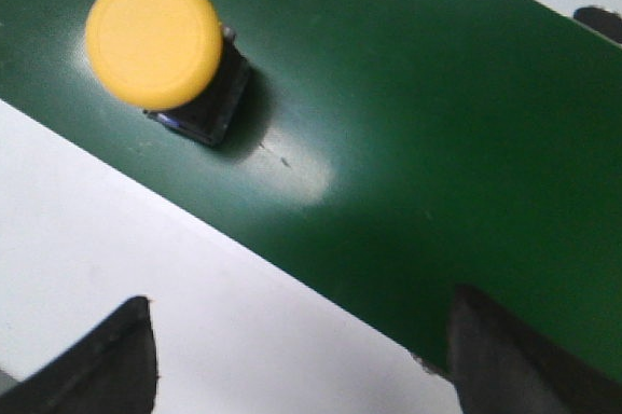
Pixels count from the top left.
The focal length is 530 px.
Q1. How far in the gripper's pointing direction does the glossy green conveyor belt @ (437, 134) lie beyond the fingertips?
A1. 11.8 cm

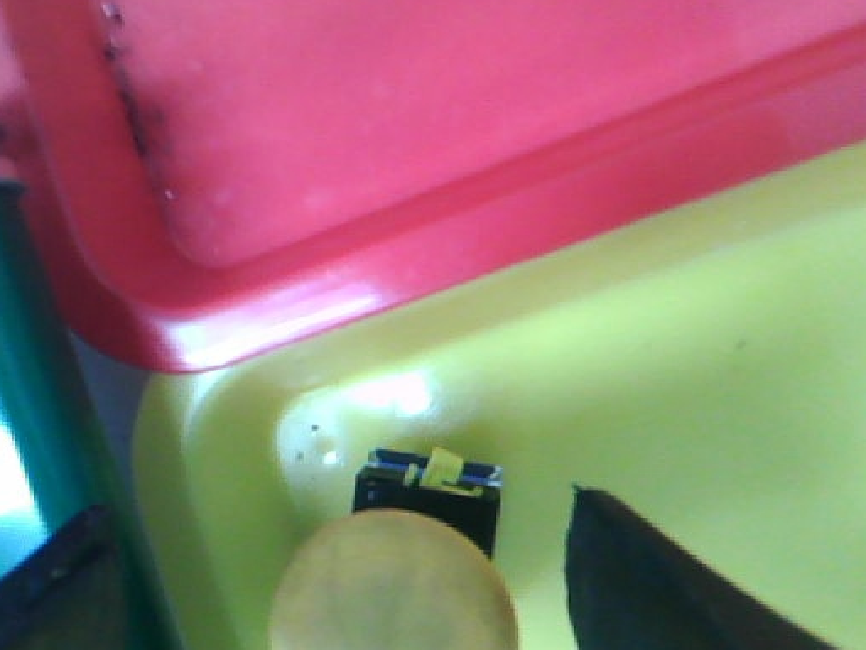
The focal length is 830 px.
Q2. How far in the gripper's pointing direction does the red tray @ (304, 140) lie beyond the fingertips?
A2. 10.7 cm

